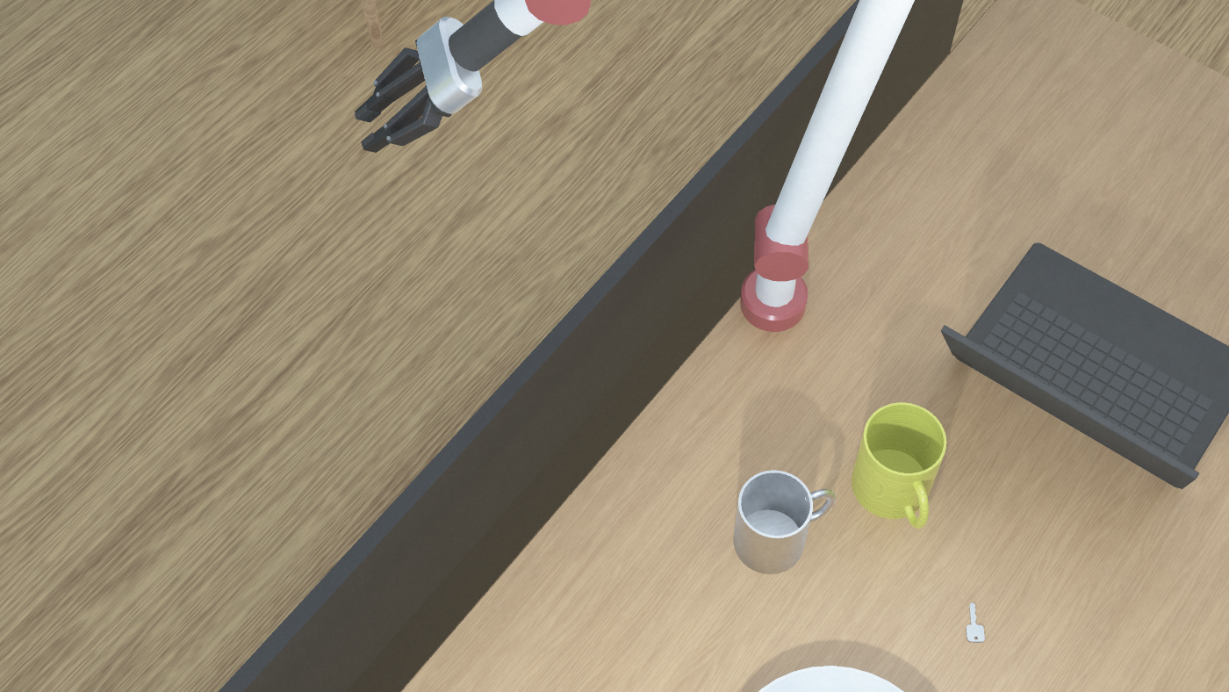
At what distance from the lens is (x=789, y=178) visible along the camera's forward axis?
165.2cm

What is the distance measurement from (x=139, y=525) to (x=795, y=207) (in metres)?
1.566

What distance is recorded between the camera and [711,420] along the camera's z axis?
5.923ft

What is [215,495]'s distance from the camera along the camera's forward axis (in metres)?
2.737

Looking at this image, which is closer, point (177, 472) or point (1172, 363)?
point (1172, 363)

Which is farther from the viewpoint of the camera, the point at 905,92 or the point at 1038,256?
the point at 905,92

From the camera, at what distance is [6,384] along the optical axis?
2866 millimetres

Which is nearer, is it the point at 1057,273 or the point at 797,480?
the point at 797,480

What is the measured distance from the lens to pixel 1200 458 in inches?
69.17

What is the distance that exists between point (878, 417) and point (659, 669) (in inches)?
14.77

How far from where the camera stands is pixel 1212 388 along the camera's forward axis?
5.915 ft

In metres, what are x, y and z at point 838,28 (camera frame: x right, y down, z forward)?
(0.290, -0.410, 1.926)

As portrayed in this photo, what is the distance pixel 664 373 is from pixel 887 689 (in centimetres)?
62.4

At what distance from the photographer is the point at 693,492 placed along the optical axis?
1757 millimetres

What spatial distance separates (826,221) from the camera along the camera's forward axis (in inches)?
76.90

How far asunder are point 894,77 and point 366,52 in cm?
145.7

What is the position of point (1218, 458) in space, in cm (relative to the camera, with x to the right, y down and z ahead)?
(71.6, 13.4, 176.8)
